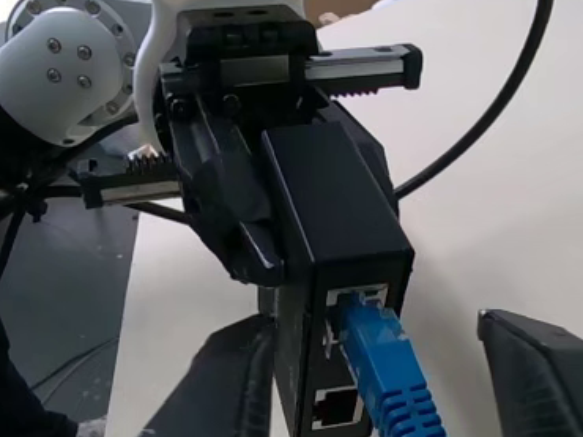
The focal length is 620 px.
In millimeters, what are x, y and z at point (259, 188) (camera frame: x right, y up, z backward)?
(-6, 6, -125)

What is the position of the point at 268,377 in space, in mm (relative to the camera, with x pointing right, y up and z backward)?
(-3, -21, -79)

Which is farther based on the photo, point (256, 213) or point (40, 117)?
point (40, 117)

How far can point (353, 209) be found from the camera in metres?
0.114

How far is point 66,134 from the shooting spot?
0.261 metres

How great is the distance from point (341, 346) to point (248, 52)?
0.085 metres

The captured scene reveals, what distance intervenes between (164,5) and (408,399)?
0.410 feet

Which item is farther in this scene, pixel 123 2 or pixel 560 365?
pixel 123 2

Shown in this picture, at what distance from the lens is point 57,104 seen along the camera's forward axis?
24.9 centimetres

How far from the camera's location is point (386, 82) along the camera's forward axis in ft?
0.579

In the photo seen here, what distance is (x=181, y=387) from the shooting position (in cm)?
7.3

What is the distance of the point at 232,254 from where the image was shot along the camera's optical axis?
0.125 metres

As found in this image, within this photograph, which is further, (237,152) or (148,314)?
(148,314)

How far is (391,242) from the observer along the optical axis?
0.108 m

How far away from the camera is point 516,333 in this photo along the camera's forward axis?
85 millimetres

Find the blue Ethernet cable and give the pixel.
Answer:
(407, 420)

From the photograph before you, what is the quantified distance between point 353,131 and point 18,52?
0.504 feet
